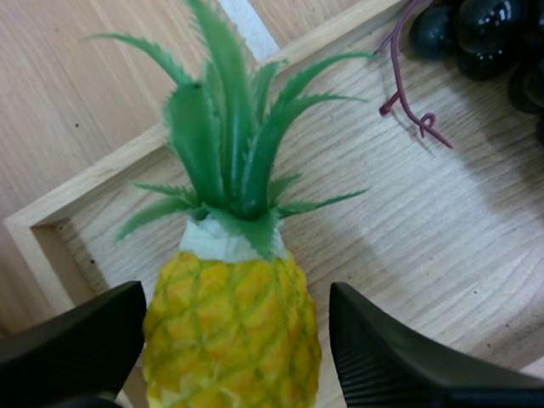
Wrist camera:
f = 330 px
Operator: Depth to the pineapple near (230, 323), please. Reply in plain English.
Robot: The camera is 8.4 centimeters from the pineapple near (230, 323).
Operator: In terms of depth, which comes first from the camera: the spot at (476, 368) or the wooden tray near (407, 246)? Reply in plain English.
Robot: The spot at (476, 368), it seems.
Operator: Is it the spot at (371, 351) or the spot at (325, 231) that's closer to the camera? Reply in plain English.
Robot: Pretty sure it's the spot at (371, 351).
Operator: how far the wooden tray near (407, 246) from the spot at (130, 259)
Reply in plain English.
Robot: They're about 12.0 centimeters apart.
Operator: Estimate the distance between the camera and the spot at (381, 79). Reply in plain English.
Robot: Approximately 14.0 centimeters.
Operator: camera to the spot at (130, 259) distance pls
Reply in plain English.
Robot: 14.4 centimeters or so.
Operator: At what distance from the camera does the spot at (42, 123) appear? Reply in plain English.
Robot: About 15.6 centimeters from the camera.
